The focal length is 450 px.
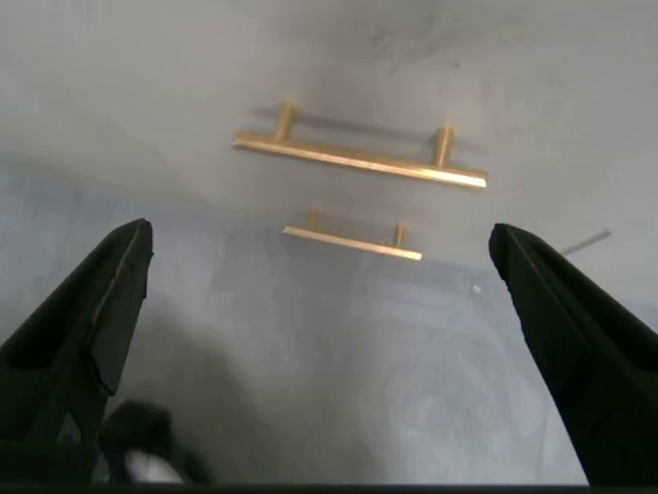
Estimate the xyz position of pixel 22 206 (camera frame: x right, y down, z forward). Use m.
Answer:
(-0.516, -0.068, 0.711)

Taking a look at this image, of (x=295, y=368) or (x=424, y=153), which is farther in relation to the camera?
(x=295, y=368)

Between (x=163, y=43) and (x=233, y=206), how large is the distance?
318mm

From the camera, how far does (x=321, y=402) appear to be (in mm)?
617

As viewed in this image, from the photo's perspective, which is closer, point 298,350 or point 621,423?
point 621,423

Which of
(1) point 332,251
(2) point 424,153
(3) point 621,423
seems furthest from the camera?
(1) point 332,251

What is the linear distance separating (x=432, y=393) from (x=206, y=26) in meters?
0.54

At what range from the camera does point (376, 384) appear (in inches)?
24.38

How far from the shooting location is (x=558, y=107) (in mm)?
226

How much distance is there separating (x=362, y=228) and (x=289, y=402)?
11.17 inches

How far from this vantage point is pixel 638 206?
316 millimetres

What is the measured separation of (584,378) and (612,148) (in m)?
0.20

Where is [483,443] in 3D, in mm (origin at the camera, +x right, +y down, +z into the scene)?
(198, 255, 599)

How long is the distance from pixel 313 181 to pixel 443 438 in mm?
404

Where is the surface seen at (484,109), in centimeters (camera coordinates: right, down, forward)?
(8.0, -7.1, 23.9)

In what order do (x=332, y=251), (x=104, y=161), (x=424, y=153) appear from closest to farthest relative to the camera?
(x=424, y=153)
(x=104, y=161)
(x=332, y=251)

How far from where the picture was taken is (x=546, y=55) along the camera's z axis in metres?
0.19

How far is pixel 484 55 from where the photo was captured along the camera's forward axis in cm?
19.9

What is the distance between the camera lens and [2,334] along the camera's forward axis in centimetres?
66.5

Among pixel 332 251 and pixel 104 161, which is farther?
pixel 332 251

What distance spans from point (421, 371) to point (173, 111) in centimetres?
47.1

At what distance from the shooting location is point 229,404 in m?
0.62

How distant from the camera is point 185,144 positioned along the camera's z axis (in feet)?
1.23
